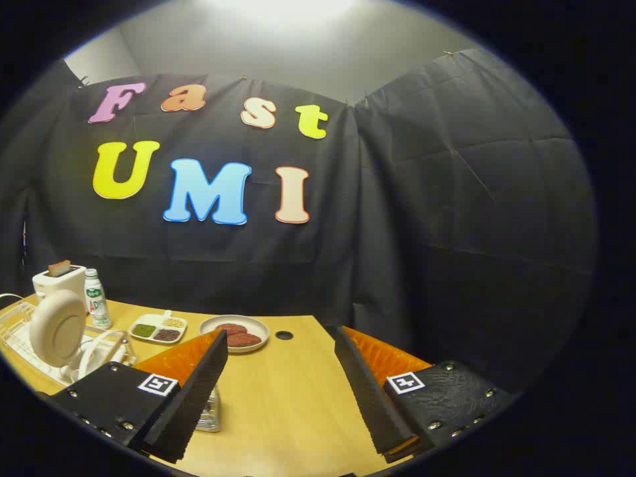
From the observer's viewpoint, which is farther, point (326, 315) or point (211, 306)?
point (326, 315)

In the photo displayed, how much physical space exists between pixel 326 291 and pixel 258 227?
1.585 feet

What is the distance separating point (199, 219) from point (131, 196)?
1.129 ft

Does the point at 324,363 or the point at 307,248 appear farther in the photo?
the point at 307,248

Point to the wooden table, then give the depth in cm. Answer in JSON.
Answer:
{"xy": [285, 398], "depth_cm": 31.1}

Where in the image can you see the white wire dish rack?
[10, 327]

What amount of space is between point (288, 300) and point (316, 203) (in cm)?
54.9

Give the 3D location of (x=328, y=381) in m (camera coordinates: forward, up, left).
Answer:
(0.392, -0.368, -0.041)

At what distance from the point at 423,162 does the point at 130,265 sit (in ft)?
4.337

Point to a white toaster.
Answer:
(61, 282)

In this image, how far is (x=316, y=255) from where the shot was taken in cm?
104.0

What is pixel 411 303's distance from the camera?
86.7 centimetres

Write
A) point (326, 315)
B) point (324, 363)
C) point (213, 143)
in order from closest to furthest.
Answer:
point (324, 363)
point (213, 143)
point (326, 315)

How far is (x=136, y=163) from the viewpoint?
64.1 centimetres

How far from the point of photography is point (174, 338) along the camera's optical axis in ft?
1.379

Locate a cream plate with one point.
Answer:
[57,327]

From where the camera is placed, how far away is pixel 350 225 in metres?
1.083

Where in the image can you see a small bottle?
[97, 297]

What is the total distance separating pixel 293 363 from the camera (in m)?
0.454

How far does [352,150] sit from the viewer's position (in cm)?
112.9

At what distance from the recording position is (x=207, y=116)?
0.793m

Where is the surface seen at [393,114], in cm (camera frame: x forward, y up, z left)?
(90.0, 72.5, -41.8)
